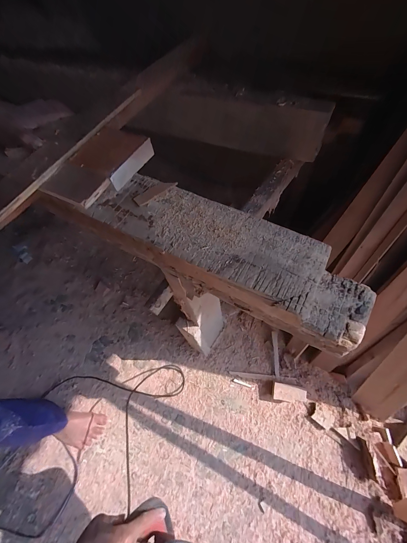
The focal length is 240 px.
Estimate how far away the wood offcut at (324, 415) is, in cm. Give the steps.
Edge pixels: (314, 408), (334, 424)
True span ≈ 8.7 cm
Span in the image = √((334 − 314)² + (424 − 408)²) = 26 px
Depth = focal length × true span / span in the image = 240 × 8.7 / 26 = 80.3 cm
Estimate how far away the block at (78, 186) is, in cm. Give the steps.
Edge pixels: (39, 189), (109, 181)
True span ≈ 11.4 cm
Span in the image = √((109 − 39)² + (189 − 181)²) = 70 px
Depth = focal length × true span / span in the image = 240 × 11.4 / 70 = 39.1 cm
